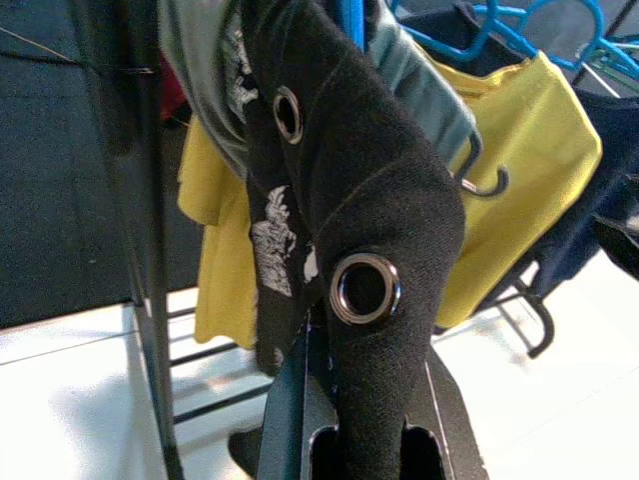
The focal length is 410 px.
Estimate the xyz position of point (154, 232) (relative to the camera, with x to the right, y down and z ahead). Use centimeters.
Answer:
(-13.7, -0.4, 33.3)

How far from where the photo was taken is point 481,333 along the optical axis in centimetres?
104.0

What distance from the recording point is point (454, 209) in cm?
7.0

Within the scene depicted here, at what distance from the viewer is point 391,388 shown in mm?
64

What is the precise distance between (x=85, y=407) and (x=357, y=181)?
0.840 meters

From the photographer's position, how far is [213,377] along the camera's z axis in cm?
79.8

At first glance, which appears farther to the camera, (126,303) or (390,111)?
(126,303)

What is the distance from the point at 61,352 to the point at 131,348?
12.5 centimetres

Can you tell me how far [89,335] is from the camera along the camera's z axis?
0.806 m

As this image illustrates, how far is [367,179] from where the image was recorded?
7.1 cm

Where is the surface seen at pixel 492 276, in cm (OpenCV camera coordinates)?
(16.8, 3.8, 38.5)

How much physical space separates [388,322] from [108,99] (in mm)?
253

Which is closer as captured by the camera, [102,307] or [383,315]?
[383,315]

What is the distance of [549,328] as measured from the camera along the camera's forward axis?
1.016 meters

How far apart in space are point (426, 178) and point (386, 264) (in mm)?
17

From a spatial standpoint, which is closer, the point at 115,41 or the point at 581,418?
the point at 115,41

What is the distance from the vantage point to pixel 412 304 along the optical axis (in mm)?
65

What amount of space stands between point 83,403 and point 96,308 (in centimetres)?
19.7

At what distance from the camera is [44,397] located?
0.716 meters

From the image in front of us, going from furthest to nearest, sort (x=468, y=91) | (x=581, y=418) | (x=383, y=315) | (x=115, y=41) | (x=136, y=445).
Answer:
1. (x=581, y=418)
2. (x=136, y=445)
3. (x=468, y=91)
4. (x=115, y=41)
5. (x=383, y=315)

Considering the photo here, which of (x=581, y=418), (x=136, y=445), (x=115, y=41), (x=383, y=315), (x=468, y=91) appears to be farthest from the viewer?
(x=581, y=418)

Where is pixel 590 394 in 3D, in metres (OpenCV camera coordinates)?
(0.681, 0.393, 0.989)
